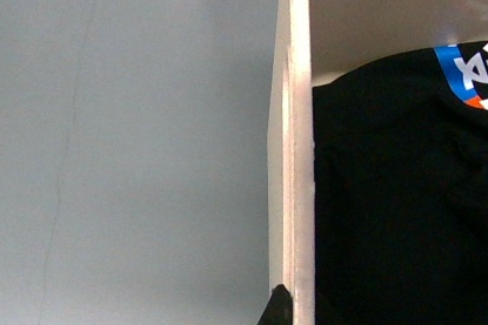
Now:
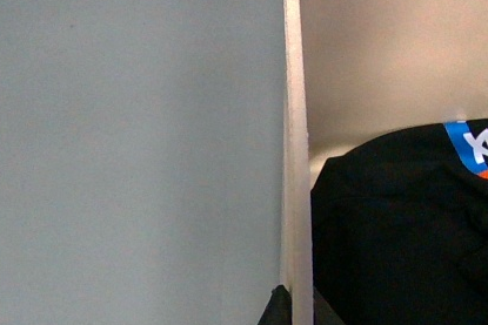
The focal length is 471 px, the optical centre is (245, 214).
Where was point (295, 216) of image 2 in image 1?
moved
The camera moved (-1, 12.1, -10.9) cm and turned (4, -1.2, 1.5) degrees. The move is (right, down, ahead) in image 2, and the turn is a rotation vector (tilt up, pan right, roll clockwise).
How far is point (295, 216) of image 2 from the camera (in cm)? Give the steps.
In image 1: it moved, so can't triangulate
Estimated depth ≈ 8.1 cm
